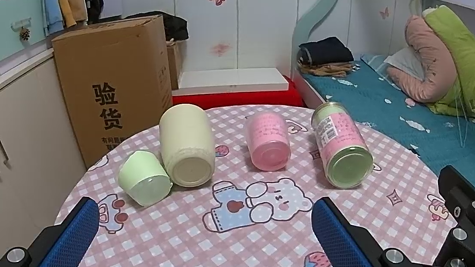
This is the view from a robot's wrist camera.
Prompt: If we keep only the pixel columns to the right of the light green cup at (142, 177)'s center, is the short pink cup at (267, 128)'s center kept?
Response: yes

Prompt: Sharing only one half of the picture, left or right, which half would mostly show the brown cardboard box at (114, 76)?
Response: left

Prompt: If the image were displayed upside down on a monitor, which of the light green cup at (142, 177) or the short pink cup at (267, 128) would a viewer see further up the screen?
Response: the light green cup

